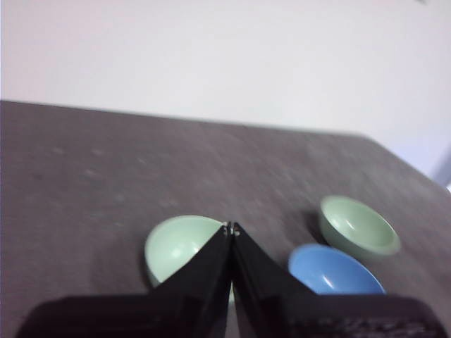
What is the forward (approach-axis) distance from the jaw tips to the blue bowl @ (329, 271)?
Roughly 28.2 cm ahead of the tips.
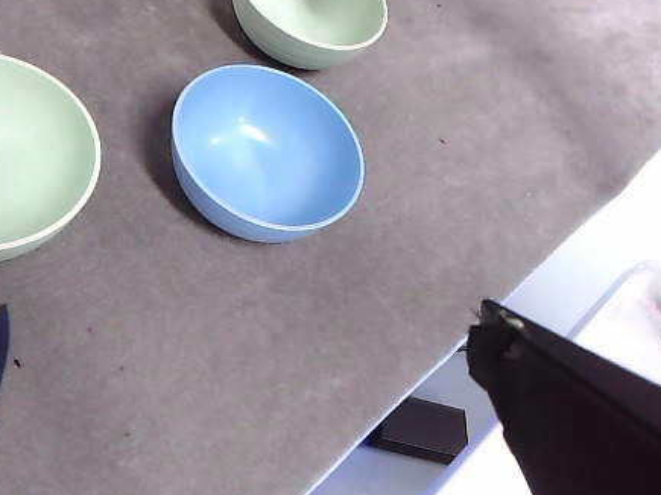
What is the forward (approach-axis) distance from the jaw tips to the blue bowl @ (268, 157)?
Roughly 37.7 cm ahead of the tips.
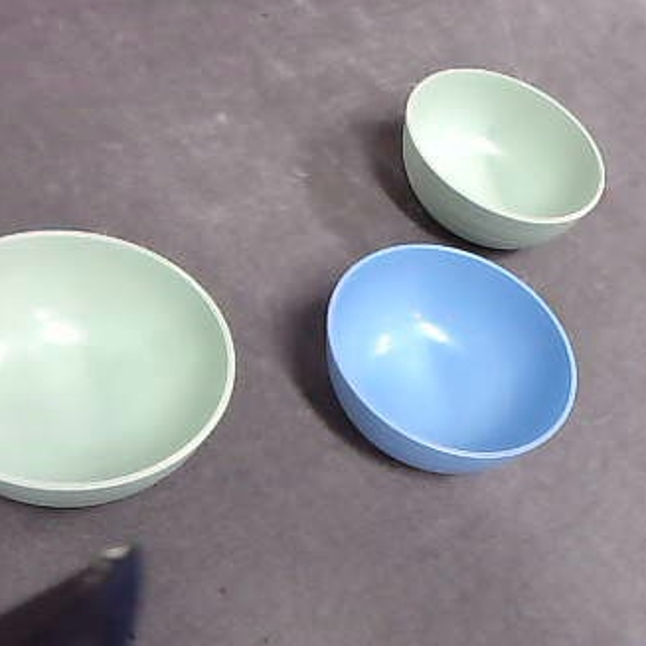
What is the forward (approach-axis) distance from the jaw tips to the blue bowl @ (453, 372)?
Roughly 37.4 cm ahead of the tips.
